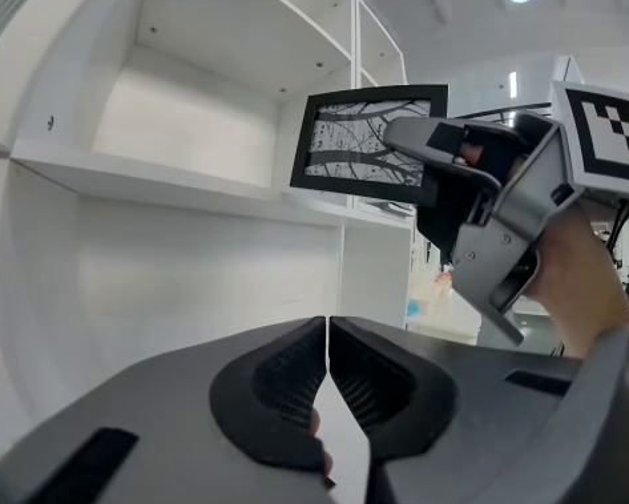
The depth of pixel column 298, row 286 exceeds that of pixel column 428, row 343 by 0.503 m.
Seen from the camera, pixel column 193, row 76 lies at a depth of 0.294 m.
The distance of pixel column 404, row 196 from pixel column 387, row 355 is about 0.127 m.
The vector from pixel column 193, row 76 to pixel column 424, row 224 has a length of 0.516 m.
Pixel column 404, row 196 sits 0.153 m from the camera.
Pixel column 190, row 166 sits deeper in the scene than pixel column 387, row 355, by 0.273 m.
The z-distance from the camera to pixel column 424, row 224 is 0.154 m.
